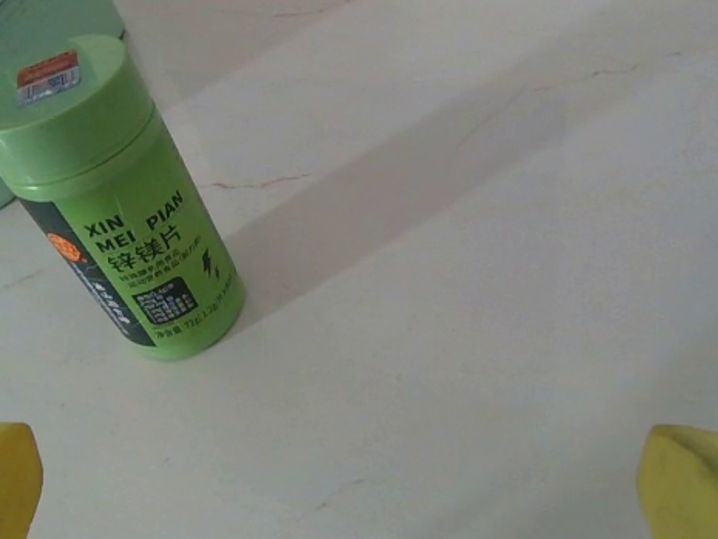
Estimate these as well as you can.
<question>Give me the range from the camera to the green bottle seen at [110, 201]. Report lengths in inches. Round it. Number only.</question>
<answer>7</answer>
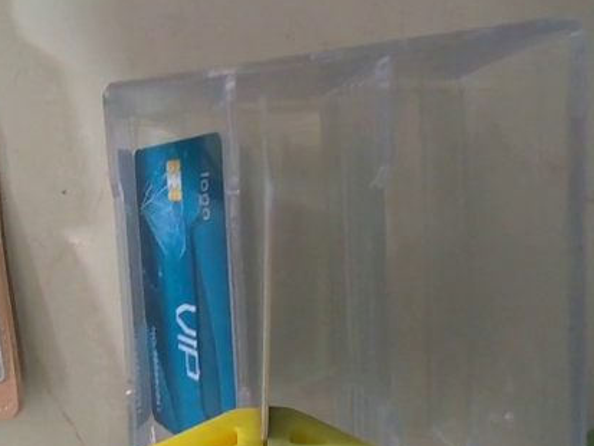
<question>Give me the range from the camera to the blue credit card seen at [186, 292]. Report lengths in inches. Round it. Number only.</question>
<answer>6</answer>
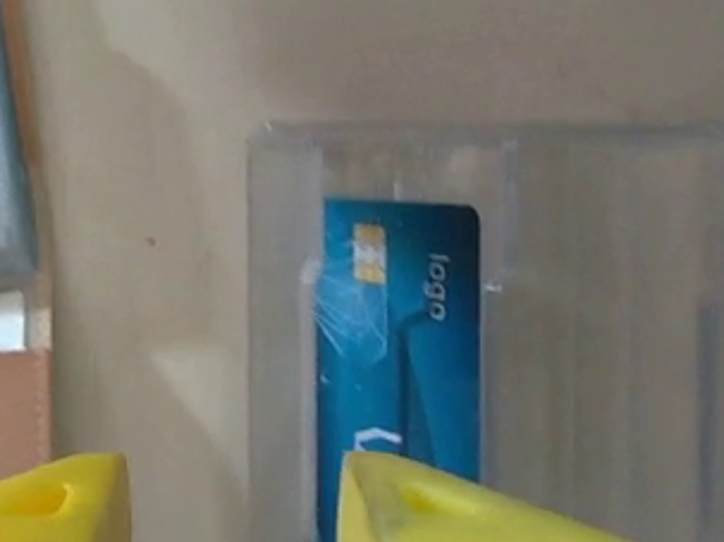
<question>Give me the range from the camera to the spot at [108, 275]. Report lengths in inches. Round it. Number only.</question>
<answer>8</answer>
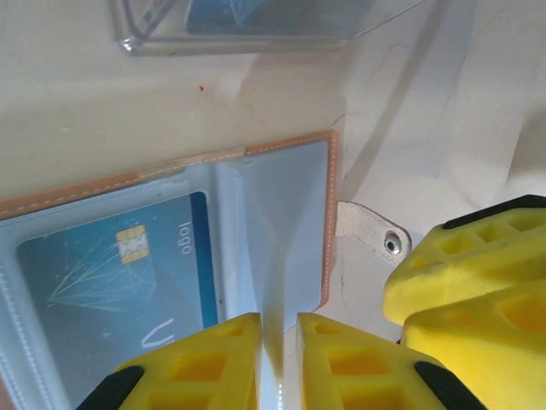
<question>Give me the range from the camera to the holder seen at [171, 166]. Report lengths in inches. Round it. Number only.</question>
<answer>4</answer>
